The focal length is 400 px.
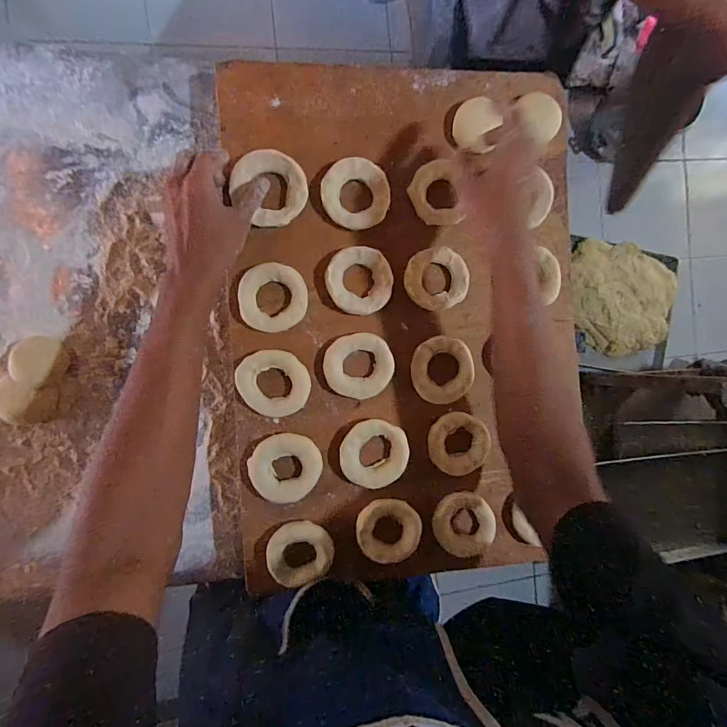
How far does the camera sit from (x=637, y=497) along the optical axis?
1277 millimetres

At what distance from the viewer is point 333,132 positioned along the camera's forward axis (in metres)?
0.457

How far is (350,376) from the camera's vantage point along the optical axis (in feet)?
1.520

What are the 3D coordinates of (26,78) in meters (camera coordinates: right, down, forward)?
(-0.374, -0.317, 0.444)

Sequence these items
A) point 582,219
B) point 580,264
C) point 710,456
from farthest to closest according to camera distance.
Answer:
1. point 582,219
2. point 580,264
3. point 710,456

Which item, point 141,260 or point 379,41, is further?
point 379,41

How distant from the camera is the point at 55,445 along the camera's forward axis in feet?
1.507

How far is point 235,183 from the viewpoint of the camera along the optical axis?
42.7 cm

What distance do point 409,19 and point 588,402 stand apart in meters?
1.530

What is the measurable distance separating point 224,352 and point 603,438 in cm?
146.7

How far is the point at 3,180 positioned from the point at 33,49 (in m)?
0.149

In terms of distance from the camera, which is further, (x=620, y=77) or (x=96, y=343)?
(x=620, y=77)

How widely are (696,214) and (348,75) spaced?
227.7cm

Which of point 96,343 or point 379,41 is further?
point 379,41

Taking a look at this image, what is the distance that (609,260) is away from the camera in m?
1.434

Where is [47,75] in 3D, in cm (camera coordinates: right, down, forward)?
(-35.4, -32.2, 44.7)

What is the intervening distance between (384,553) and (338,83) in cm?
53.9

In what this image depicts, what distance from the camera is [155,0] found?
130.7 cm

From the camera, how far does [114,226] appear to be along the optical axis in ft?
1.525

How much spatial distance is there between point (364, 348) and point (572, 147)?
62.62 inches

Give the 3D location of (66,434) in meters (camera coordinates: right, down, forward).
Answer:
(-0.343, 0.082, 0.461)

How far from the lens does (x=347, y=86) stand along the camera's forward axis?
45.6cm

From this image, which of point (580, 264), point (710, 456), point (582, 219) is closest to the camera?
point (710, 456)
